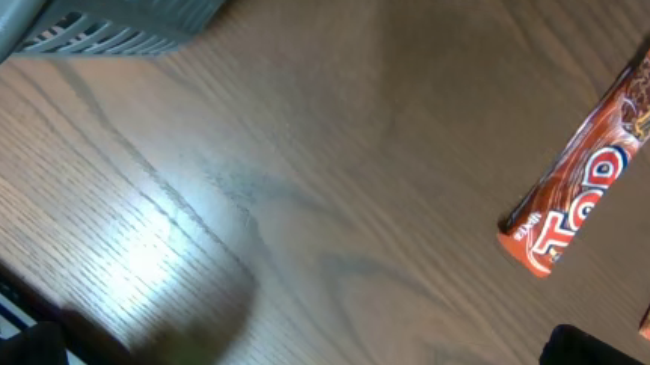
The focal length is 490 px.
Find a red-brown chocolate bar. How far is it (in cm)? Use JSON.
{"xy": [646, 95], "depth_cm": 35.0}
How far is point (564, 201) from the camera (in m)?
0.35
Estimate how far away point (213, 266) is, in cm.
38.1
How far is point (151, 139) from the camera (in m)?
0.37
